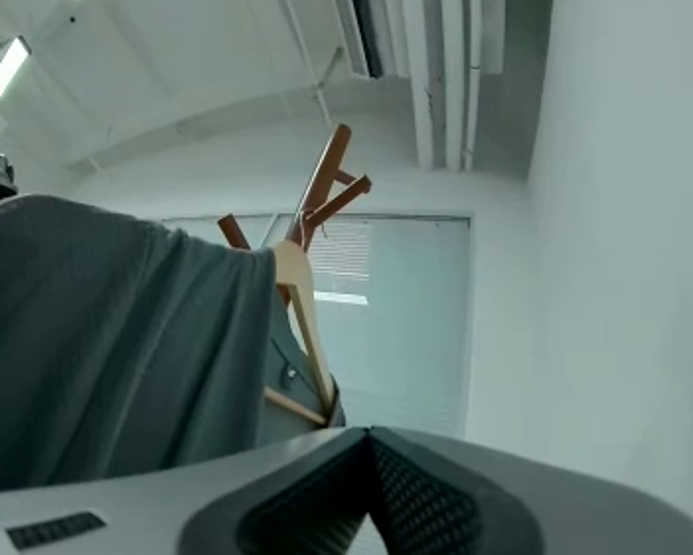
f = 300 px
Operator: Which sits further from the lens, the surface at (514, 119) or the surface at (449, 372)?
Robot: The surface at (514, 119).
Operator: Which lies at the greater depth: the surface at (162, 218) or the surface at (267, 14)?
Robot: The surface at (162, 218).
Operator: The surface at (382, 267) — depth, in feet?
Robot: Around 5 feet.
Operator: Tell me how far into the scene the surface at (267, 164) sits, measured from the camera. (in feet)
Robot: Around 6 feet.
